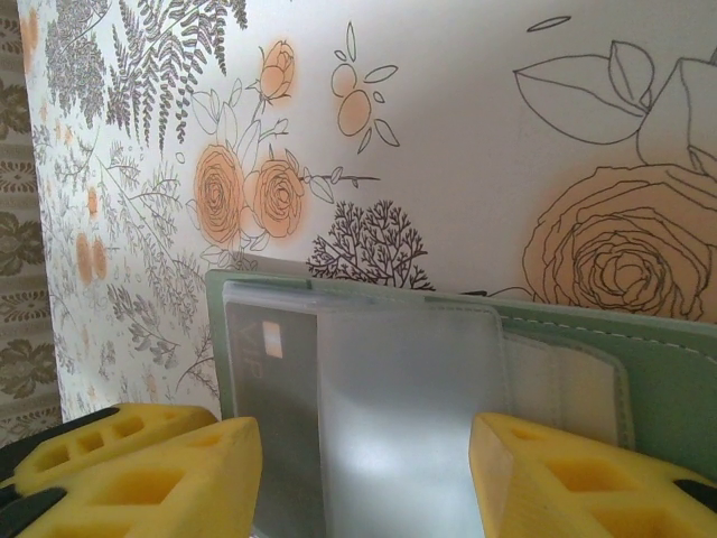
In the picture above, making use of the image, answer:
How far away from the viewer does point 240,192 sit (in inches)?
6.40

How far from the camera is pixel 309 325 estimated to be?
0.121 meters

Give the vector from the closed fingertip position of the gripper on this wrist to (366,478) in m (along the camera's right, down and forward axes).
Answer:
(0.000, 0.017, 0.017)

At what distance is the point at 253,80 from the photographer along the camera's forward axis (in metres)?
0.149

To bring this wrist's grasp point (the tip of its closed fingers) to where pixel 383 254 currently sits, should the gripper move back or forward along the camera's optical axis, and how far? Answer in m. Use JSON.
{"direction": "forward", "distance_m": 0.023}

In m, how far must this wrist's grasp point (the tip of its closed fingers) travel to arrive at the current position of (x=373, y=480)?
0.024

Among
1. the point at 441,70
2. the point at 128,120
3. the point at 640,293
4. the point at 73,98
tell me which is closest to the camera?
the point at 640,293

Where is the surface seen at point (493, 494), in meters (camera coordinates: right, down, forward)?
(0.025, 0.042, 0.081)

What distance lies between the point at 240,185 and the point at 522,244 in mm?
110

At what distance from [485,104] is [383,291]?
0.167 feet

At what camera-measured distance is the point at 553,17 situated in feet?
0.263

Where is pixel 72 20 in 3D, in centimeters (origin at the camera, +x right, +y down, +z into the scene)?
(-19.0, -16.3, 28.4)

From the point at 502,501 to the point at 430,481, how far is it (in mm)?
29

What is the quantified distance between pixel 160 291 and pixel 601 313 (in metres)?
0.210

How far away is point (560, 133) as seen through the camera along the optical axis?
0.082m

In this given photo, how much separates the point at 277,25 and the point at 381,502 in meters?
0.142

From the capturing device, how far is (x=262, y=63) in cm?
14.4

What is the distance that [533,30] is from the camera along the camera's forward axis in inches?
3.27

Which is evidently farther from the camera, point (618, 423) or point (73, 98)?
point (73, 98)

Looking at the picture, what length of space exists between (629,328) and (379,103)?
0.251 feet

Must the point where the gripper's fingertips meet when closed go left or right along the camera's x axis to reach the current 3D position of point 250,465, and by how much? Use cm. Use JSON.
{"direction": "left", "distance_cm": 2.3}

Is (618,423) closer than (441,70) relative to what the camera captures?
Yes

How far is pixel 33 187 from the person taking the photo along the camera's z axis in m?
0.474

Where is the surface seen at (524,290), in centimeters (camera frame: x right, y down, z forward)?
(3.4, 0.5, 9.0)

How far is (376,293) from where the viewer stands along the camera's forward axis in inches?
4.54

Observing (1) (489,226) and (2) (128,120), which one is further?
(2) (128,120)

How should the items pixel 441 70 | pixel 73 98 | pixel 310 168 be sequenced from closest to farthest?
pixel 441 70 → pixel 310 168 → pixel 73 98
